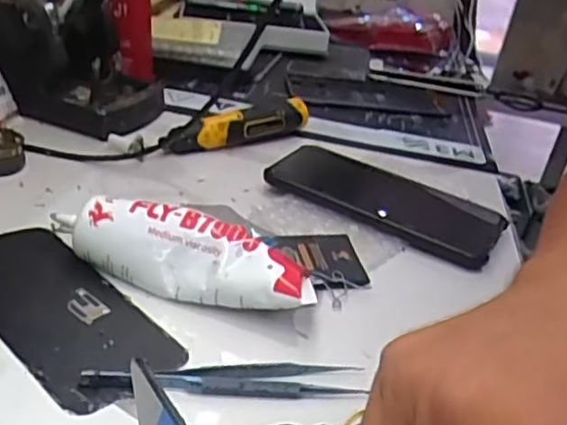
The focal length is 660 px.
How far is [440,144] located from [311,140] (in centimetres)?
12.5

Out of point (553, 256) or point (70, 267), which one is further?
point (70, 267)

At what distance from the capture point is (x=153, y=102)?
1.929ft

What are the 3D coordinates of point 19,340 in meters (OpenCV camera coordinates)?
(-0.127, 0.061, 0.310)

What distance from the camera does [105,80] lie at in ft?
1.906

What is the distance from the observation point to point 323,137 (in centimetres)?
60.9

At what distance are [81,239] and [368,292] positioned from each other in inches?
6.67

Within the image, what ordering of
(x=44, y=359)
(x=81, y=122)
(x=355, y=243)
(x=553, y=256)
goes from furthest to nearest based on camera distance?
(x=81, y=122) > (x=355, y=243) > (x=44, y=359) > (x=553, y=256)

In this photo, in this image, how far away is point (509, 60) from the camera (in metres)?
1.639

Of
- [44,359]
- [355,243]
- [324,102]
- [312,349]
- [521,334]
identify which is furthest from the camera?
[324,102]

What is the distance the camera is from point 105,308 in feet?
1.129

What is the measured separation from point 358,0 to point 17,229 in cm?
86.6

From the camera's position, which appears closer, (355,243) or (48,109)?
(355,243)

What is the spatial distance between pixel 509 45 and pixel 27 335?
157.0cm

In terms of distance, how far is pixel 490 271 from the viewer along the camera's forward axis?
43.7 centimetres

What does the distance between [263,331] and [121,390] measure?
87 millimetres

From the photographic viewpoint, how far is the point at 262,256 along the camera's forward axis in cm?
35.9

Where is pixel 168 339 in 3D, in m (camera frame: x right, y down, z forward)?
(-0.059, 0.065, 0.334)

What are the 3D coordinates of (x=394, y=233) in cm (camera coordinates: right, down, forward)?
(7.4, 1.4, 45.5)

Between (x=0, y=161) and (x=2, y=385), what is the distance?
8.44 inches

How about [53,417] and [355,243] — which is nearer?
[53,417]

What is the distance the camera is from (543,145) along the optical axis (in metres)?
2.300

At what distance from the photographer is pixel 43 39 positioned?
1.736 feet
